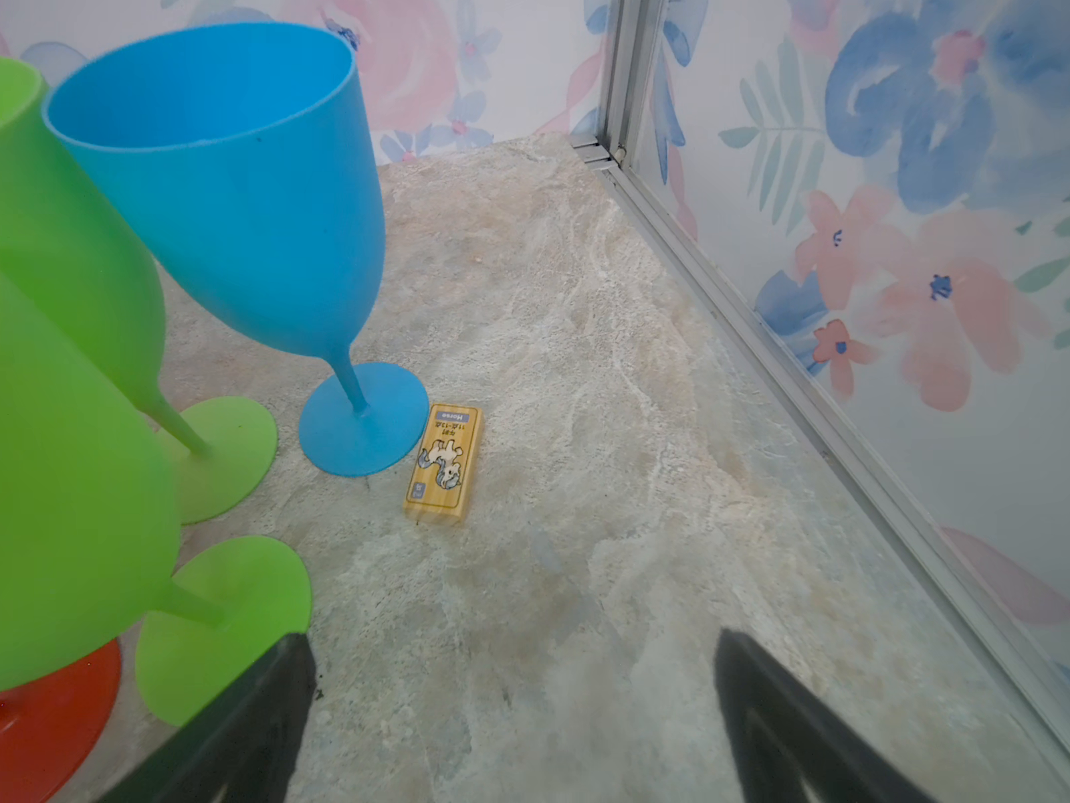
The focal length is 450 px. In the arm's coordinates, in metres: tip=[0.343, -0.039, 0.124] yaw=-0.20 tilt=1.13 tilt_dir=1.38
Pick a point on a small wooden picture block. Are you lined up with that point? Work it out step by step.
Small wooden picture block: at (445, 462)
Spot straight below the gripper: (513, 714)
Error right in the picture ≈ -0.034 m
Error up in the picture ≈ 0.101 m
Picture right, in the arm's axes = (cos(yaw), sin(yaw)) = (cos(-0.20), sin(-0.20)) = (0.980, -0.199)
Picture up, in the arm's axes = (-sin(yaw), cos(yaw)) = (0.199, 0.980)
Move = error right × picture right + error up × picture up = -0.034 × (0.980, -0.199) + 0.101 × (0.199, 0.980) = (-0.013, 0.106) m
Target = tip + move = (0.343, -0.039) + (-0.013, 0.106) = (0.330, 0.067) m
Length of the move = √((-0.013)² + 0.106²) = 0.107 m
Lined up (within 0.02 m)? 0.107 ≥ 0.02, so no
